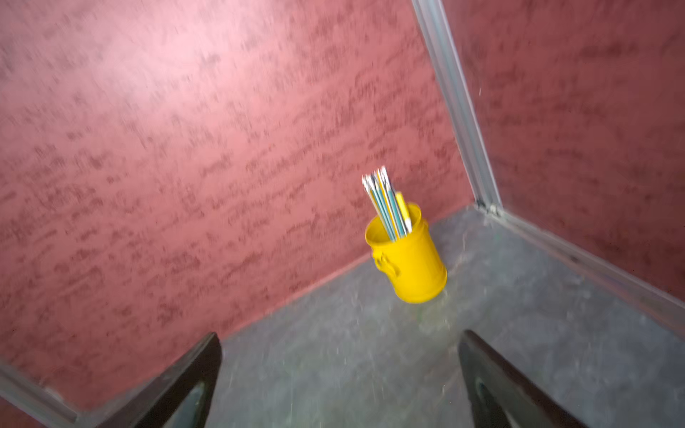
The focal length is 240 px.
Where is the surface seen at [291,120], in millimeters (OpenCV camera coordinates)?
(-87, -156, 451)

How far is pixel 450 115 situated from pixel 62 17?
674 mm

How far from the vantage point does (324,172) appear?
48.8cm

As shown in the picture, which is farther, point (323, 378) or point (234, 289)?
point (234, 289)

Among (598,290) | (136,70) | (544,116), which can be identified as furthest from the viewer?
(136,70)

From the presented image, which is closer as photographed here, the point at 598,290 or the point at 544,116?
the point at 598,290

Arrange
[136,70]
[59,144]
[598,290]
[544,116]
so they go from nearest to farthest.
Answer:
[598,290] < [544,116] < [136,70] < [59,144]

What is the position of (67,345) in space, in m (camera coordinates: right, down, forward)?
(-0.671, 0.314, 0.594)

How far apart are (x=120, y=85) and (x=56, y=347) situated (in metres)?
0.638

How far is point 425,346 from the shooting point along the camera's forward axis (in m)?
0.319

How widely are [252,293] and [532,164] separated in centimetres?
59.7

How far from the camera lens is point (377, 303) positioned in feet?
1.387

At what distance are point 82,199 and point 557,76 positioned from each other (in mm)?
803

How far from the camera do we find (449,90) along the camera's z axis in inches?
17.22

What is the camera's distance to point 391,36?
1.391 feet

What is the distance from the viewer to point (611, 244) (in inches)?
12.08

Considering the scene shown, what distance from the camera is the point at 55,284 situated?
1.765 feet

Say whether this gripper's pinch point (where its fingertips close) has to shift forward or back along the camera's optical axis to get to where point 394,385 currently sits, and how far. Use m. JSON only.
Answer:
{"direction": "forward", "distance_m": 0.205}

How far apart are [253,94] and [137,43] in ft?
0.642

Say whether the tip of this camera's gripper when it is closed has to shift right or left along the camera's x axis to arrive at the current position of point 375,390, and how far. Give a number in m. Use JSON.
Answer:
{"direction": "right", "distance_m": 0.048}

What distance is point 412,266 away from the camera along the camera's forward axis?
35.2 centimetres

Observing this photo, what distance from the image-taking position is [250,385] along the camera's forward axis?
0.421 metres

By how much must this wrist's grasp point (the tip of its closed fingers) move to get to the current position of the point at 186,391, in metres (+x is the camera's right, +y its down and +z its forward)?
(-0.049, 0.003, -0.019)

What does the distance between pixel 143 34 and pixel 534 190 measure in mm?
682

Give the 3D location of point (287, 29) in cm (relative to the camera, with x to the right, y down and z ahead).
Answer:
(-8.4, -28.4, 40.4)

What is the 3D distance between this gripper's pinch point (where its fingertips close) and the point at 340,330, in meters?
0.352

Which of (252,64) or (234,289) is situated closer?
(252,64)
